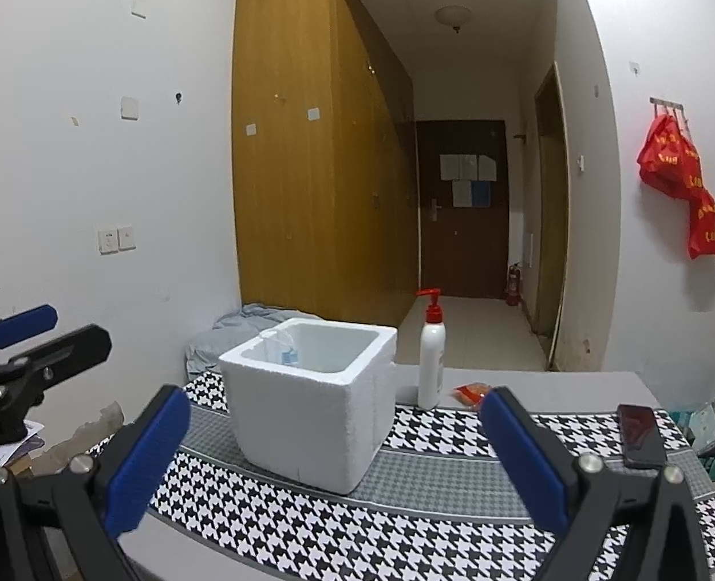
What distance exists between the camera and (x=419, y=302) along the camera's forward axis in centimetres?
387.7

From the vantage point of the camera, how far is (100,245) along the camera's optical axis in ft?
3.334

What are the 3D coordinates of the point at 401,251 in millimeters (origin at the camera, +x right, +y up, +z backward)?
(398, 349, -3133)

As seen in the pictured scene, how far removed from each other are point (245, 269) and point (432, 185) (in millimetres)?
2725

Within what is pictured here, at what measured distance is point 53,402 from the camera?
2.663ft

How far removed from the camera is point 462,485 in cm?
37.8

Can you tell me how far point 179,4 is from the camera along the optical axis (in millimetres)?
1098

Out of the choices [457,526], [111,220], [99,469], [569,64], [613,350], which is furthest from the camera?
[569,64]

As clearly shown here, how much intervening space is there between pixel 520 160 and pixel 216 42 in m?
3.292

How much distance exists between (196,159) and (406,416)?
58.30 inches

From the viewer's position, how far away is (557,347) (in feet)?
6.655

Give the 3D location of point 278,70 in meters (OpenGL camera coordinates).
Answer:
(-0.388, 1.132, -1.510)

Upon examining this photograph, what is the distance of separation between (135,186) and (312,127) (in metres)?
0.856

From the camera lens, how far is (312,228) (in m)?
1.661

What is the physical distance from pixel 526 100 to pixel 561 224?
1324mm

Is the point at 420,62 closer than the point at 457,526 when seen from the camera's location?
No

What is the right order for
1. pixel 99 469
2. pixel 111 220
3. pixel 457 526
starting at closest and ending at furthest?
pixel 99 469, pixel 457 526, pixel 111 220

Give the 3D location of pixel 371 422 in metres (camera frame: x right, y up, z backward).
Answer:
(0.018, -0.160, -0.405)

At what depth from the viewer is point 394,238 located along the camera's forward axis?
2.824m

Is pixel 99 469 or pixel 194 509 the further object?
pixel 194 509

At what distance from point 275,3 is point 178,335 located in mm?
1835

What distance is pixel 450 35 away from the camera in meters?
2.375

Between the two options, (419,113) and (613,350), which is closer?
(613,350)
